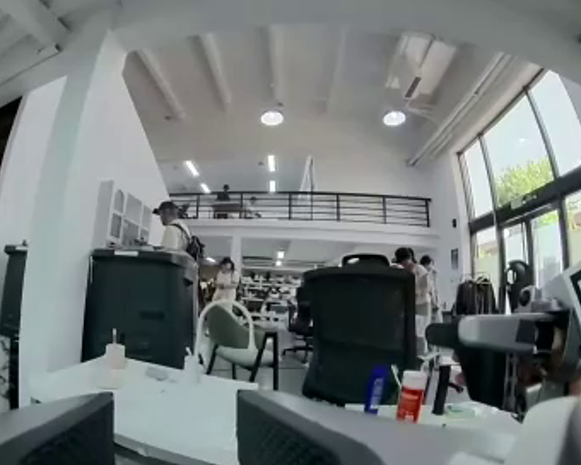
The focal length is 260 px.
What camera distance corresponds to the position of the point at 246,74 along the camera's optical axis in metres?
6.272

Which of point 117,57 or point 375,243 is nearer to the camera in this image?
point 117,57

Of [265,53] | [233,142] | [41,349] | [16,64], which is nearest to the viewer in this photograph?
[41,349]

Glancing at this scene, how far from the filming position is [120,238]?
7.509ft

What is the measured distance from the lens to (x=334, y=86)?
663.7cm

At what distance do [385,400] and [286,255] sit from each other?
6840 millimetres

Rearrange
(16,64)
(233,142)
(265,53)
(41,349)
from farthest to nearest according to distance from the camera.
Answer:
(233,142)
(265,53)
(16,64)
(41,349)

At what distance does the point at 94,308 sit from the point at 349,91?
7.464 m

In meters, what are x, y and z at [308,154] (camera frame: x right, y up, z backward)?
(0.558, 2.175, -7.593)

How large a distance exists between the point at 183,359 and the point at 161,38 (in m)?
1.911

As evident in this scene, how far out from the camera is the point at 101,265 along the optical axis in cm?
106.0

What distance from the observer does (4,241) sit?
105.5 centimetres

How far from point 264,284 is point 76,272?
611.5 cm

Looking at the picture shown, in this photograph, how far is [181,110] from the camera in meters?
6.992

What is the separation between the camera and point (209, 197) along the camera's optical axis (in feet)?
24.324

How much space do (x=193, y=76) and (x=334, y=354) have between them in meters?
7.103

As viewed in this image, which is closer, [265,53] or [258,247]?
[265,53]

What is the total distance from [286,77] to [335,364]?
6.909 meters

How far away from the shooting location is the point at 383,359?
1040 millimetres

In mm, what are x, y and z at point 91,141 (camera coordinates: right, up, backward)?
(-942, 511, -1014)

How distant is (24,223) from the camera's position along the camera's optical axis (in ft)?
4.105

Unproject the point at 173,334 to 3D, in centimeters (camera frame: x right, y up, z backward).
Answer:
(-53.8, -49.3, -108.7)

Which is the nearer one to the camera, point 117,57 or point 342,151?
point 117,57
